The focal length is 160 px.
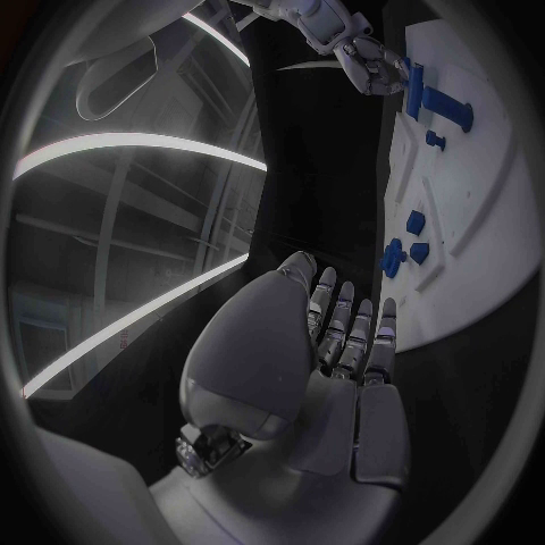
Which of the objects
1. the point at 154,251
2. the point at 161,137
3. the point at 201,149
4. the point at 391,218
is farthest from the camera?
the point at 154,251

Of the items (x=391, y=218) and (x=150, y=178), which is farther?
(x=150, y=178)

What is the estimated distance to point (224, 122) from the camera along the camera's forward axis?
204.7 centimetres

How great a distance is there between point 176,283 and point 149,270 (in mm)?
505

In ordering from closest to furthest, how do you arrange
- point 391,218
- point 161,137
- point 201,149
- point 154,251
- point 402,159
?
point 402,159 < point 391,218 < point 161,137 < point 201,149 < point 154,251

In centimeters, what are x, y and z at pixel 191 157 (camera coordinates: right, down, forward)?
(-122.6, -137.9, 181.5)

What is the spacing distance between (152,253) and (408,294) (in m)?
2.61

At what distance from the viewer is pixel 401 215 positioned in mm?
211

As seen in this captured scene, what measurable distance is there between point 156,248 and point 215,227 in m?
0.94

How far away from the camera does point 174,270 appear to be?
2225 millimetres

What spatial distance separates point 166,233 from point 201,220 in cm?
61.0

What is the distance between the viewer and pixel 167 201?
174.9 cm

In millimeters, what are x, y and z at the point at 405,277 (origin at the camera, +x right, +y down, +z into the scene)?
(179, 3, 167)

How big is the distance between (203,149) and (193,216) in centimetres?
110.9

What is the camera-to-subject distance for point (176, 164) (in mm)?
1674

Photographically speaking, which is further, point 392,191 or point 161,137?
point 161,137

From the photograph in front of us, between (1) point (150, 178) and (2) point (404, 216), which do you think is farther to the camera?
(1) point (150, 178)

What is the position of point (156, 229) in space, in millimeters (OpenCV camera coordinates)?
(-1686, -512, 1772)

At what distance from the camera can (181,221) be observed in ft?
6.70

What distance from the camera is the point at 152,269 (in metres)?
1.92

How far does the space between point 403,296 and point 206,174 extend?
2.69 metres

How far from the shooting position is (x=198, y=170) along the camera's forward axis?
1.99 m

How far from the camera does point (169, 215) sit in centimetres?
185.0
